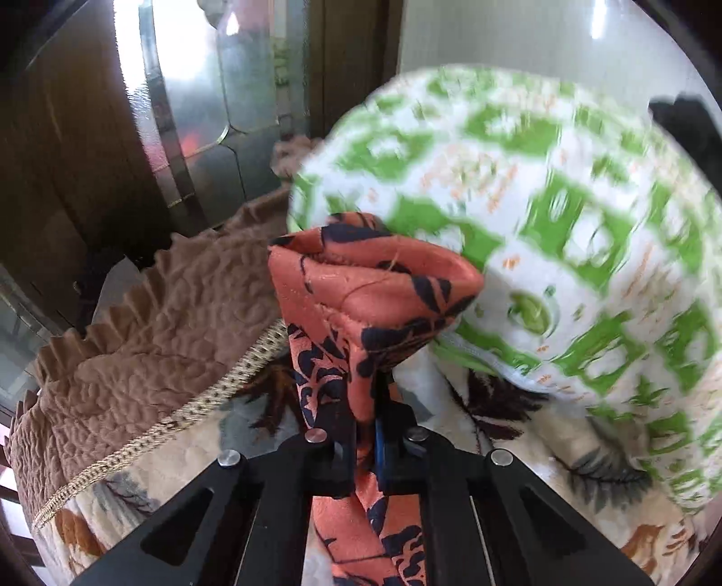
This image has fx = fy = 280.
Please determine how far apart the point at (x=457, y=128) and the point at (x=245, y=443) are. Measure in cm.
Answer:
22.1 cm
As seen in the photo, which lies farther from the camera: the point at (x=283, y=456) or the point at (x=355, y=71)?
Answer:
the point at (x=355, y=71)
Which is farther out, the point at (x=416, y=160) or the point at (x=143, y=200)?
Answer:
the point at (x=143, y=200)
From where this photo was taken, how far away is the point at (x=228, y=103), in cm?
Answer:
37.5 cm
For the log: distance between the point at (x=283, y=456) and the point at (x=228, y=103), in cm?
Answer:
58.0 cm
Depth estimate for the point at (x=245, y=443), please. Measure in cm.
Answer:
15.5 cm
